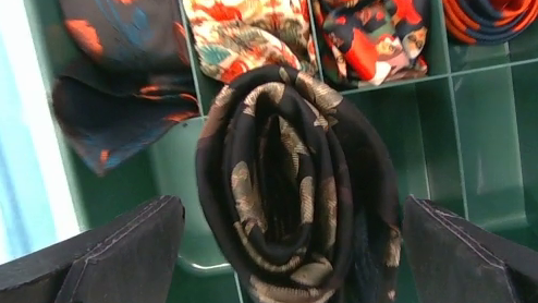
Should the hand be moved left or right to match up with the teal bin located at column 517, row 135?

right

What's the left-right separation from the fingertips to the fabric located at column 297, row 188? In mm, please. No need to be exact.

right by 5

Does the TCP fall short of the teal bin located at column 517, row 135 after 44 mm along its heading? Yes or no?

yes

depth of the fabric located at column 297, row 188
In mm, please. No need to be exact.

163

